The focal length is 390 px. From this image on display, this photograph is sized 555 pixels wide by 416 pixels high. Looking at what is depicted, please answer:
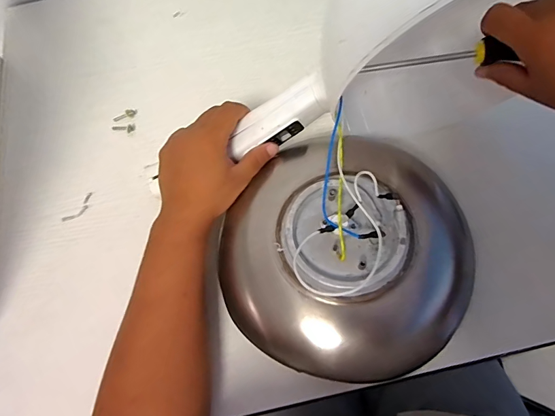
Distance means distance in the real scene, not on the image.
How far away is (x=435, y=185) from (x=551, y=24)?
0.491 feet

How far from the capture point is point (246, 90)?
19.17 inches

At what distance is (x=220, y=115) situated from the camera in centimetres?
35.3

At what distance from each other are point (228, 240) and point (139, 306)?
0.094 meters

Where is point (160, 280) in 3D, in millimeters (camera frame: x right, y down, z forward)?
(-98, 61, 325)

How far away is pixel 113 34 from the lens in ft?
1.781

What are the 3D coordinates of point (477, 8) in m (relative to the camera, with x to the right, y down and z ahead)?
(0.224, -0.223, 0.434)

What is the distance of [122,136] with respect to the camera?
0.472 m

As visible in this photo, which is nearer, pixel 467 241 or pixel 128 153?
pixel 467 241

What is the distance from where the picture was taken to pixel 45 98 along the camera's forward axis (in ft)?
1.660

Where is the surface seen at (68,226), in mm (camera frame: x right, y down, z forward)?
(-230, 20, 426)

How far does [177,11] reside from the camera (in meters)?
0.550

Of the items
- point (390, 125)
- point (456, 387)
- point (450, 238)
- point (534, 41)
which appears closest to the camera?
point (534, 41)

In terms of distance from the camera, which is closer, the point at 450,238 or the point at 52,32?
the point at 450,238

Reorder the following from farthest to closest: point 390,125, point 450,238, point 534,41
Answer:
point 390,125 > point 450,238 > point 534,41

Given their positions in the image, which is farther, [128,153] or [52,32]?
[52,32]

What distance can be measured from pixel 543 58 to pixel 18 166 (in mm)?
536

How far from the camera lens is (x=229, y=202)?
353 millimetres

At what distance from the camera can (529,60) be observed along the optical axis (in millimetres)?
280

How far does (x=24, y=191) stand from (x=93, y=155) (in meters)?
0.086

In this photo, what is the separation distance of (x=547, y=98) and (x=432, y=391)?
396mm

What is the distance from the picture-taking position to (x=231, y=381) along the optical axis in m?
0.354

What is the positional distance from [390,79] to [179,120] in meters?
0.258
